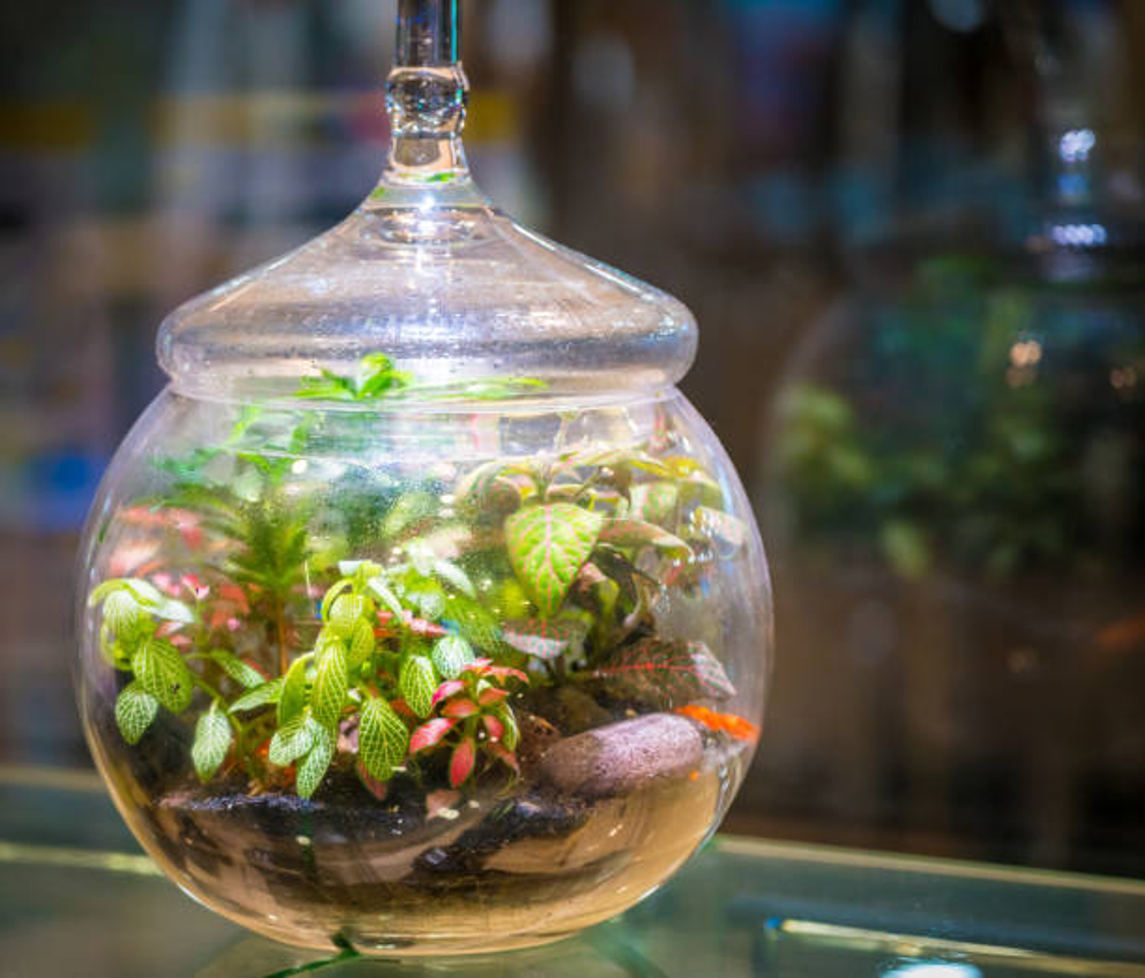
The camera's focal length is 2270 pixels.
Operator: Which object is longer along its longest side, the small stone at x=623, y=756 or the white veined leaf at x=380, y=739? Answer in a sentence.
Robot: The small stone comes out bigger.
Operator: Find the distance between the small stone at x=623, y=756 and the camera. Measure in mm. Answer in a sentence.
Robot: It's about 585 millimetres away.
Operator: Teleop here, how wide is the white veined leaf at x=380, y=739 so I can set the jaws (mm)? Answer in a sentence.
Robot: It's about 13 millimetres across.
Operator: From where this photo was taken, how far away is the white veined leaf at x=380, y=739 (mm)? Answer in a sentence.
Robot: That's 558 millimetres.
